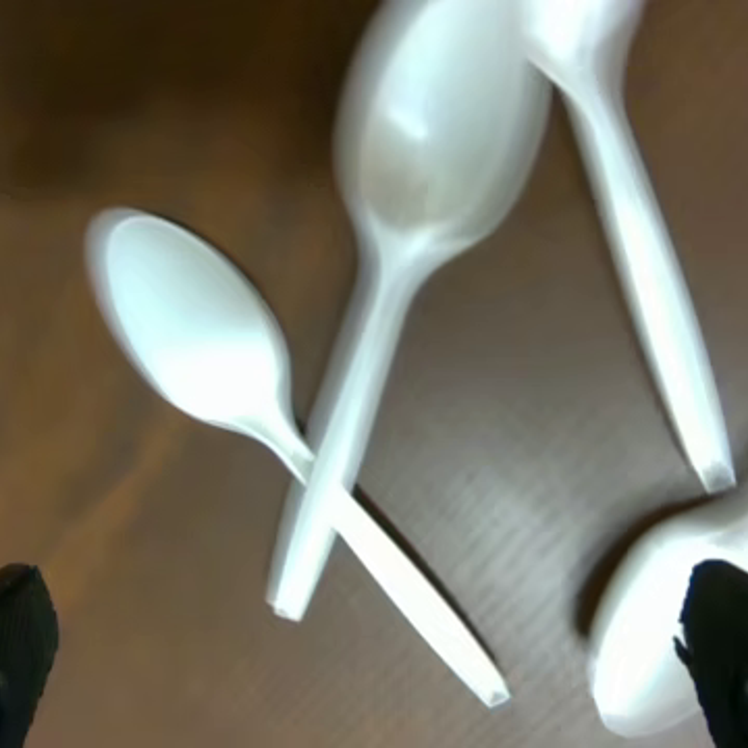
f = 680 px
The gripper needs to line up with the white spoon at (x=441, y=117); what side-to-side move does that take (cm)? A rough figure will do. Just the number. Count left as positive.
-2
Looking through the wrist camera, do I go up or down to face the white spoon at (x=441, y=117) head-on?
up
How far ahead, along the approach direction, is the white spoon at (x=441, y=117) from the gripper fingers (cm)? A rough figure will do. Just the number.
9
